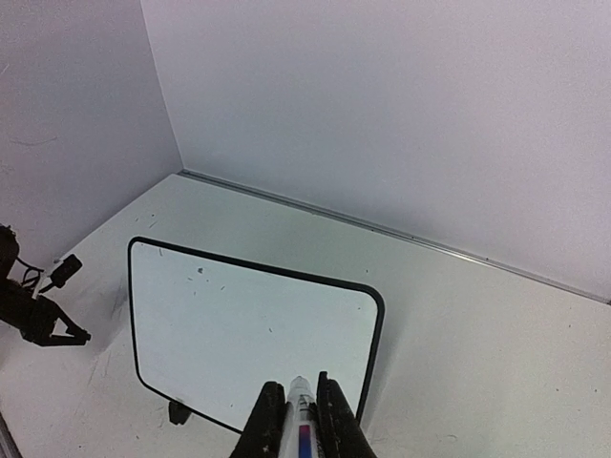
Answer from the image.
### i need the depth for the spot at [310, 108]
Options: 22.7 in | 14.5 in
22.7 in

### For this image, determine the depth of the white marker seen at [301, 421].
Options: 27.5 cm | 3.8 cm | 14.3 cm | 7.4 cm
7.4 cm

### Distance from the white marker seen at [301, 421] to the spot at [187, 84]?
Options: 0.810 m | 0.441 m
0.810 m

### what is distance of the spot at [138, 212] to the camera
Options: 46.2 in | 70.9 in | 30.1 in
30.1 in

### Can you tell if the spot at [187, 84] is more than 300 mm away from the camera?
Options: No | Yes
Yes

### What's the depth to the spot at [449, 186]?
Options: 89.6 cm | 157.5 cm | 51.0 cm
51.0 cm

